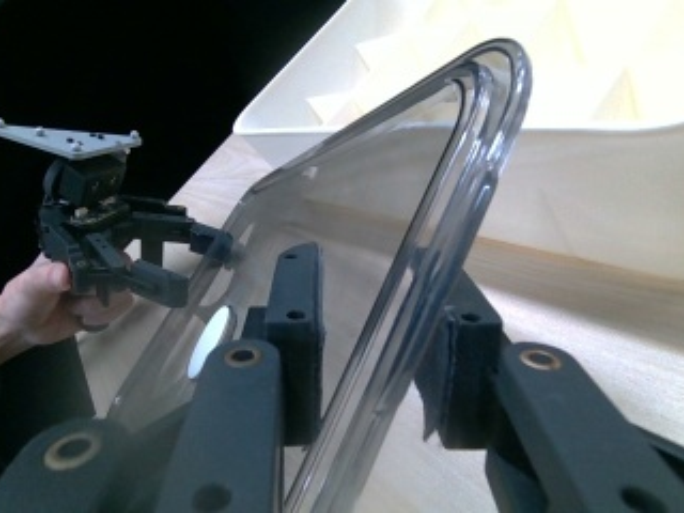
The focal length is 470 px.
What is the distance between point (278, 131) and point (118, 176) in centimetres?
16.1

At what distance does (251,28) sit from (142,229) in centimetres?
99.0

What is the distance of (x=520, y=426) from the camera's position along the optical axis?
0.209 feet

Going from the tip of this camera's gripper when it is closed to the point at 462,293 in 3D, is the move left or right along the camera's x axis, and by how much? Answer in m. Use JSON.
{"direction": "right", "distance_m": 0.019}

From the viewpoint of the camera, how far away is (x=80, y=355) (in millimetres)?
421

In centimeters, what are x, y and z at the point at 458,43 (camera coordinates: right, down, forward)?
(7.4, -13.5, 29.7)

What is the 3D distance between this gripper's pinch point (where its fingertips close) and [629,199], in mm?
92

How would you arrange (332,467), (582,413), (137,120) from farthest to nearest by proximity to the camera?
(137,120)
(332,467)
(582,413)

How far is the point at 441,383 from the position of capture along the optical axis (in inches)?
3.18

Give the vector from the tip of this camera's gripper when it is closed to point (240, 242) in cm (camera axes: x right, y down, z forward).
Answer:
(-7.8, -1.6, 22.1)

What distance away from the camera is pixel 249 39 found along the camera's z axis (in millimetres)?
1172

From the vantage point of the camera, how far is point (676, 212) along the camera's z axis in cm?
13.9

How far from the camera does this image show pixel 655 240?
0.153 m

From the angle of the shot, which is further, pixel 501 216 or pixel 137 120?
pixel 137 120

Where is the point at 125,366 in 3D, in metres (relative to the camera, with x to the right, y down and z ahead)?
(-0.172, 0.087, 0.360)

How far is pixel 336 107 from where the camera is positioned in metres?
0.327

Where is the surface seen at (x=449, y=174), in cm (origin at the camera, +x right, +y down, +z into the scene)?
(2.2, -1.7, 9.5)

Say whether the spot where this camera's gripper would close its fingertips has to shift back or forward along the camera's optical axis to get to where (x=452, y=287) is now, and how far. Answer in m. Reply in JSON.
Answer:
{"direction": "back", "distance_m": 0.028}

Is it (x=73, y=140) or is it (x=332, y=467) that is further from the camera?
(x=73, y=140)

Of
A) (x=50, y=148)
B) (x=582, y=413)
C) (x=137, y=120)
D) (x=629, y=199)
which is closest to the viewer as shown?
(x=582, y=413)

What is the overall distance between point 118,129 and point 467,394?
1257 millimetres

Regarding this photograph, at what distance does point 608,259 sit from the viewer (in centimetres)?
17.6

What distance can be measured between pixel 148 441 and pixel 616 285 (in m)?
0.172

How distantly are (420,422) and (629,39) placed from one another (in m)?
0.209

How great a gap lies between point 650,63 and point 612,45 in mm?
80

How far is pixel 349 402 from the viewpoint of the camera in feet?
0.280
